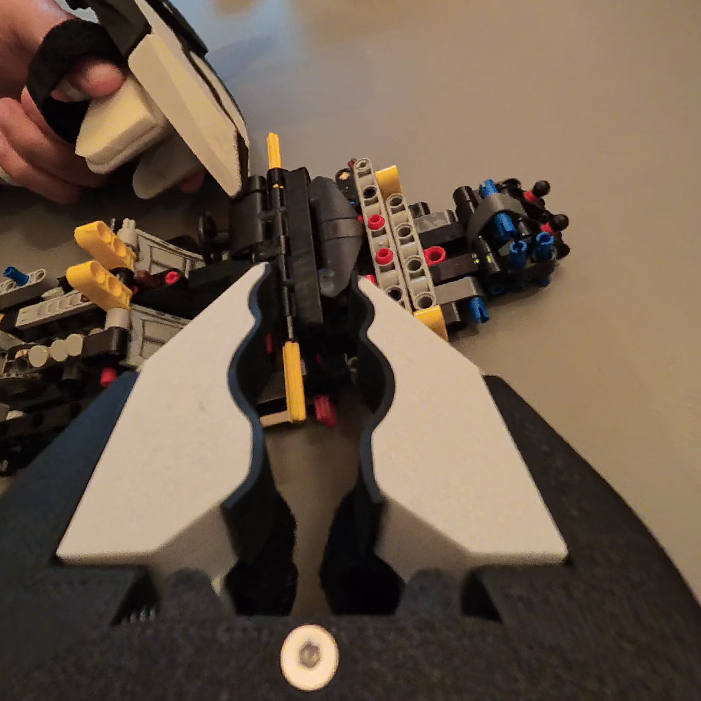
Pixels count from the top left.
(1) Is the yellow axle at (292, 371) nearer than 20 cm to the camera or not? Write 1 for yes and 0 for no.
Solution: 1
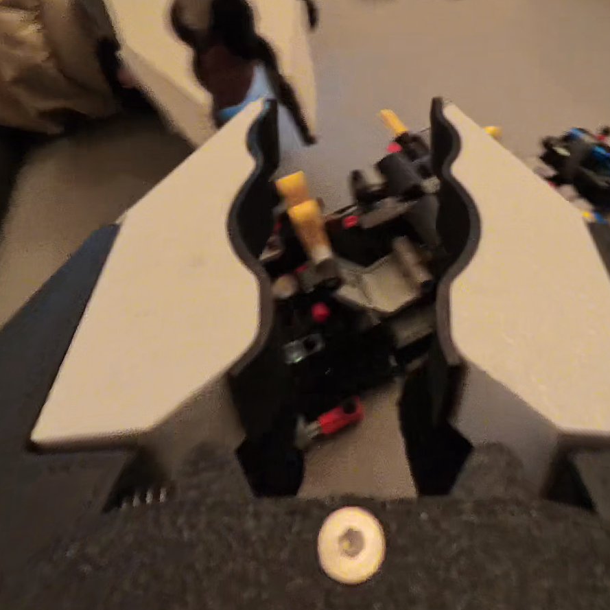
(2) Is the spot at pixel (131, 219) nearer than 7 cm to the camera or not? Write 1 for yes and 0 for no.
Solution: 0
